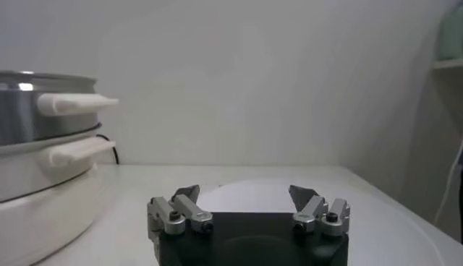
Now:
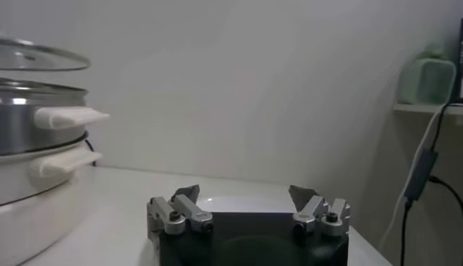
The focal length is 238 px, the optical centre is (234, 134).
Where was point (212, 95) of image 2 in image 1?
[227, 78]
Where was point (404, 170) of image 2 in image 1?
[454, 136]
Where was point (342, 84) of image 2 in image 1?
[369, 47]
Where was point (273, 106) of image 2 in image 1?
[294, 82]
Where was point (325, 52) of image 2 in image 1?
[345, 14]
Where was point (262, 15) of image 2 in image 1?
out of view
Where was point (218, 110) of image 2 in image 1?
[235, 94]
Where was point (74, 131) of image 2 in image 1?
[84, 119]
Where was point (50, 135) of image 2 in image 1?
[59, 123]
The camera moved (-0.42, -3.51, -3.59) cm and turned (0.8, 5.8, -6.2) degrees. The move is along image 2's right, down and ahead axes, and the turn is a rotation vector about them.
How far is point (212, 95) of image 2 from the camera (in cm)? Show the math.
Same point in image 1: (227, 78)
Lens distortion: small
Corrected for the turn = (227, 78) rotated by (-0.8, -5.8, 6.2) degrees = (209, 79)
Disparity in y = 79 − 95 = -16 px
Pixels from centre = 79 − 134 = -55 px
Depth = (focal length × move down − pixels from centre × move ahead) ÷ disparity = (238 × (-3.51) − (-55) × (-3.59)) ÷ (-16) = (-835.38 − 197.45) ÷ (-16) = -1032.83 ÷ (-16) = 64.6 cm
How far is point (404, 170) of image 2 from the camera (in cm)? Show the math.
Same point in image 1: (454, 136)
Lens distortion: small
Corrected for the turn = (454, 136) rotated by (-0.8, -5.8, 6.2) degrees = (412, 160)
Disparity in y = 160 − 170 = -10 px
Pixels from centre = 160 − 134 = 26 px
Depth = (focal length × move down − pixels from centre × move ahead) ÷ disparity = (238 × (-3.51) − 26 × (-3.59)) ÷ (-10) = (-835.38 − (-93.34)) ÷ (-10) = -742.04 ÷ (-10) = 74.2 cm
